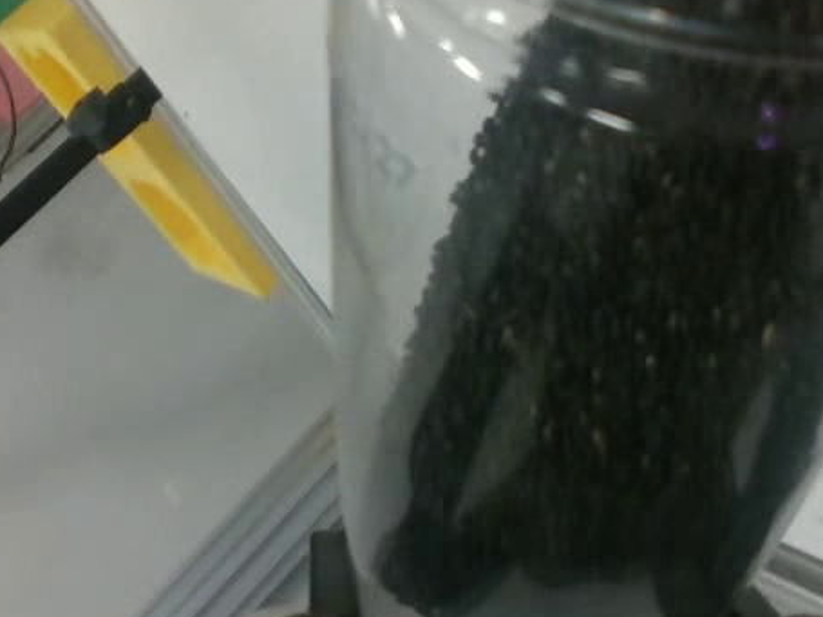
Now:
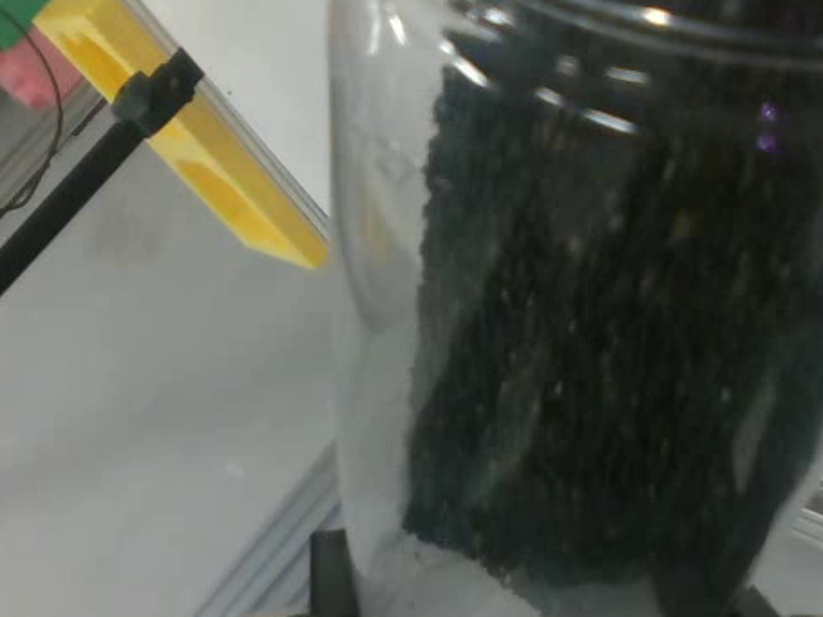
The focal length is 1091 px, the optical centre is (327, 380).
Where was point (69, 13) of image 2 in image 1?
[30, 27]
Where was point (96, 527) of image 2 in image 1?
[26, 546]
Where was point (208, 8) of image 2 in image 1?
[168, 28]
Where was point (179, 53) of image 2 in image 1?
[138, 73]
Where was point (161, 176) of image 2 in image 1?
[112, 194]
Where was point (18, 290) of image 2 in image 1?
out of view
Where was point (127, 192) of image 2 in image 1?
[79, 211]
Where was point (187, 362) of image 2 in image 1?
[129, 384]
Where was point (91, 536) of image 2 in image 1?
[20, 555]
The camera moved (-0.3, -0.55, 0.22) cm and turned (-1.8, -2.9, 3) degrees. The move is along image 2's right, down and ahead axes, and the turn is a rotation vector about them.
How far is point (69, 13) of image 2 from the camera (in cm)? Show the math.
Same point in image 1: (30, 27)
Lens distortion: small
With the camera's turn undone = (30, 27) rotated by (1.8, 2.9, -3) degrees = (67, 8)
Parallax in y = 8 - 13 = -5 px, too small to triangulate
Depth by eye ~ 86.5 cm
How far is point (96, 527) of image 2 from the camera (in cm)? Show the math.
Same point in image 1: (26, 546)
Lens distortion: small
With the camera's turn undone = (26, 546) rotated by (1.8, 2.9, -3) degrees = (94, 523)
Parallax in y = 523 - 527 = -4 px, too small to triangulate
Depth by eye ~ 122.2 cm
